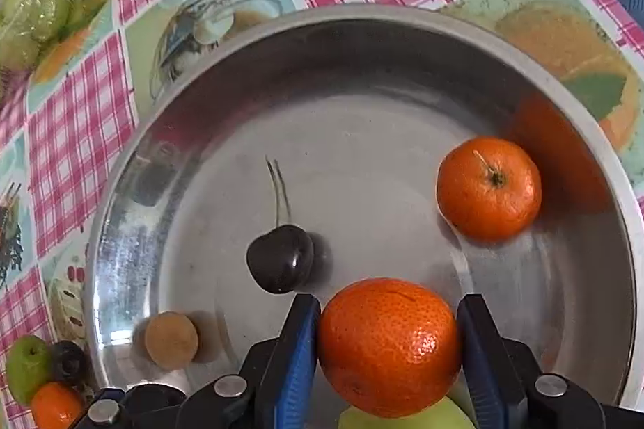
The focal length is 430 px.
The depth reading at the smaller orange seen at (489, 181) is 5.5 in.
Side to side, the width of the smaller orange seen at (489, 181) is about 1.4 in.
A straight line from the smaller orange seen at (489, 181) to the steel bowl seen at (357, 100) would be 3.0 in long.
